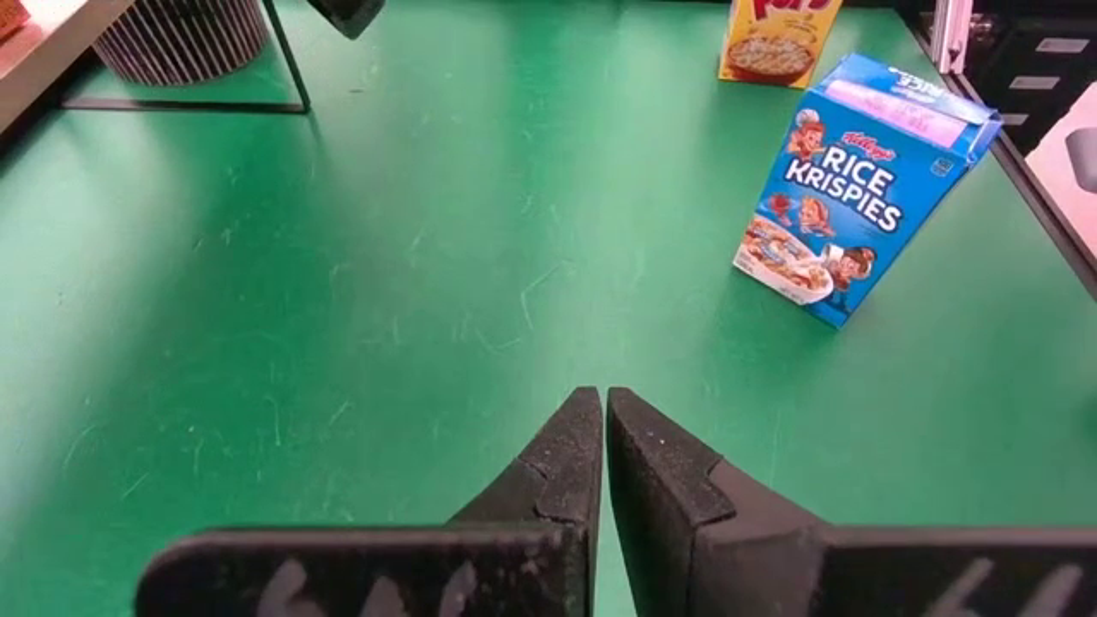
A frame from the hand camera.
Give me the width of the blue box, please. (in cm) Just the number. Answer: 7.1
How long is the blue box, as best you can tell, in cm? Just the number. Answer: 12.5
What depth does the camera see the blue box at, in cm? Just the number. Answer: 25.3
